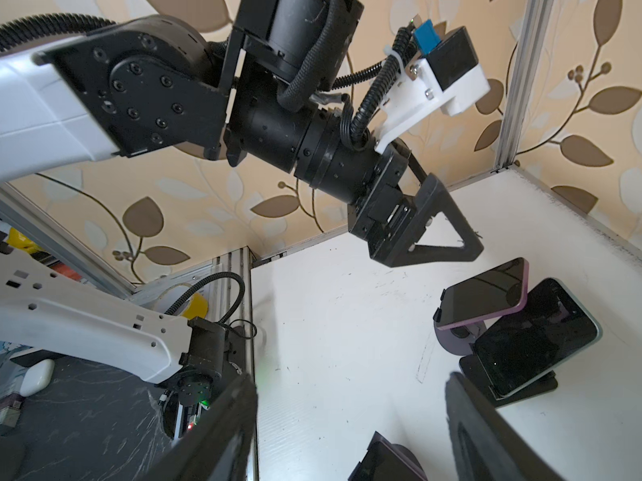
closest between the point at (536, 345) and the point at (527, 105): point at (536, 345)
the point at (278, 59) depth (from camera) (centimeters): 17.5
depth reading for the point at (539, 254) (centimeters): 46.9
